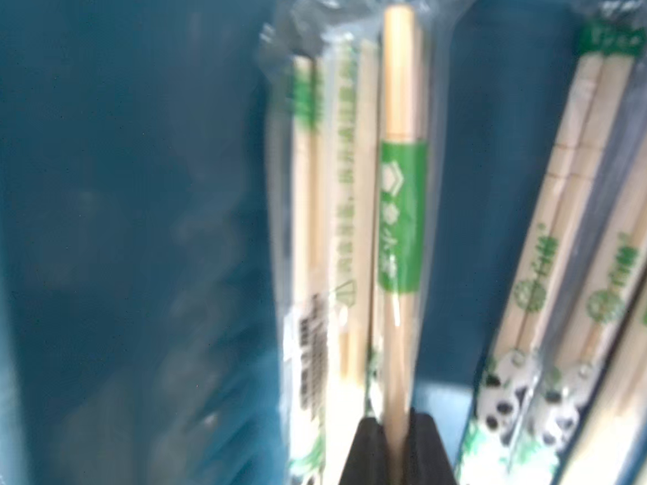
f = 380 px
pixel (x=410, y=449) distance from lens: 7.8 cm
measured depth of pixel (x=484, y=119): 8.8 cm
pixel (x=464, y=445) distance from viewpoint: 10.6 cm
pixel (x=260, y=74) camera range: 8.1 cm
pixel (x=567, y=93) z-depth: 8.0 cm
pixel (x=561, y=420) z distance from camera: 9.4 cm
